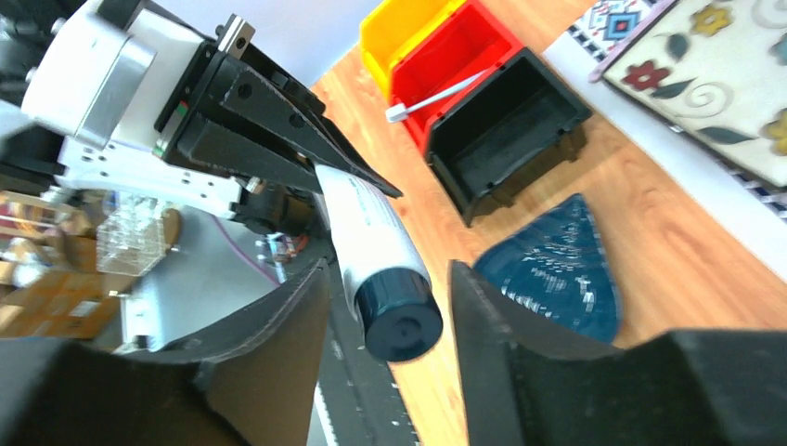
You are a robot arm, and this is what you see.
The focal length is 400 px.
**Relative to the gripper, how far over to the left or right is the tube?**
Right by 0.5 cm

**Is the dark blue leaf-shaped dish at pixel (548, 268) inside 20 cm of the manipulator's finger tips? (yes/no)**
No

